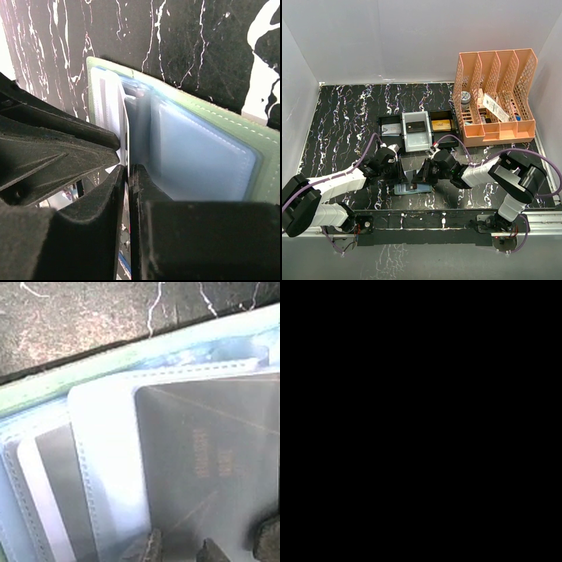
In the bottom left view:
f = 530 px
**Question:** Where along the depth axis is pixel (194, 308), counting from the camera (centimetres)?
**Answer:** About 14.0 centimetres.

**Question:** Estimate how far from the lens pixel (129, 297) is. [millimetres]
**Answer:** Its depth is about 131 millimetres.

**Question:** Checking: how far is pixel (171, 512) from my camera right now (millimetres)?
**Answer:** Its depth is about 146 millimetres.

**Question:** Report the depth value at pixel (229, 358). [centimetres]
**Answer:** 14.6 centimetres or so.

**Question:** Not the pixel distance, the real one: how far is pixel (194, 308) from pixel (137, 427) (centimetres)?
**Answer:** That's roughly 3.4 centimetres.

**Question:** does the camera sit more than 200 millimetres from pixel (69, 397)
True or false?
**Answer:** false

